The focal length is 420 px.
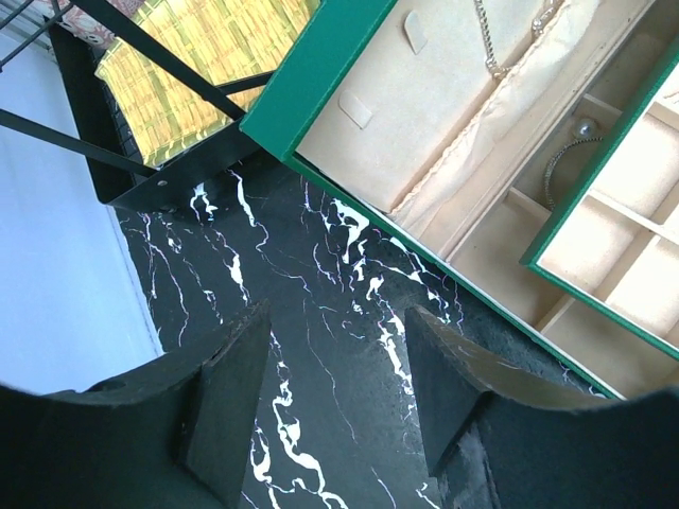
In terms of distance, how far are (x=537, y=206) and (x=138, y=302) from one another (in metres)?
0.39

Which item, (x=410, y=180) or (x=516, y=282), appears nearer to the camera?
(x=410, y=180)

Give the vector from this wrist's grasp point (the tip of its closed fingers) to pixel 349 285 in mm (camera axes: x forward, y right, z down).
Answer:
(213, 9, 5)

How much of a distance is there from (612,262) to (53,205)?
1.613 ft

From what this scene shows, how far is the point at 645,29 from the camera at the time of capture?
0.27 meters

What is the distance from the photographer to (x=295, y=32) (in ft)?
1.15

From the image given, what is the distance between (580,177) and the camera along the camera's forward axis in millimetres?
219

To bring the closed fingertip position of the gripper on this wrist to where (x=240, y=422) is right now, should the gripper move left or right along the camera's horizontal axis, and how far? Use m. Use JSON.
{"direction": "left", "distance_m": 0.025}

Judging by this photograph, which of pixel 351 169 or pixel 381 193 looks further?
pixel 381 193

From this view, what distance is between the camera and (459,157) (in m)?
0.24

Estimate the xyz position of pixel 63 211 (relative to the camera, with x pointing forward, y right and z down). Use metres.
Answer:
(0.430, -0.292, -0.049)

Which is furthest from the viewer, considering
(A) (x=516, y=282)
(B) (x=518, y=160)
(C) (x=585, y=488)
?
(A) (x=516, y=282)

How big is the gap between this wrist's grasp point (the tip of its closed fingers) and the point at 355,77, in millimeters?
101

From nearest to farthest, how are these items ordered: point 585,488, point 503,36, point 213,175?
point 585,488 → point 503,36 → point 213,175

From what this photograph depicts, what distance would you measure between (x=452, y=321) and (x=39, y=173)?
1.438 feet

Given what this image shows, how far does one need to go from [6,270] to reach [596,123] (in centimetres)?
48.2

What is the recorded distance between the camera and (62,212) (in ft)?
1.41

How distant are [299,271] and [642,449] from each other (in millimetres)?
345

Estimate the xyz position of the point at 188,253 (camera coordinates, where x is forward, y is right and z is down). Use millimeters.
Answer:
(418, -154, -4)

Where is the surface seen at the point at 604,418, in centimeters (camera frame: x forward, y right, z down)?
(4.2, 2.7, 1.7)

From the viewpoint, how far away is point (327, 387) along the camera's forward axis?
36.2cm

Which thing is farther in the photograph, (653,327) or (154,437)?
(653,327)

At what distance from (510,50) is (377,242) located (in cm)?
17.7

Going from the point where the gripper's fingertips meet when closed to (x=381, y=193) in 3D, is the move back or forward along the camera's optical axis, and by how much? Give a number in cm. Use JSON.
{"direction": "forward", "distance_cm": 9.3}

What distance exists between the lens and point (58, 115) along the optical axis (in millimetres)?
481

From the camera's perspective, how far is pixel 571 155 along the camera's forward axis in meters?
0.28

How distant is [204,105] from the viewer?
0.37m
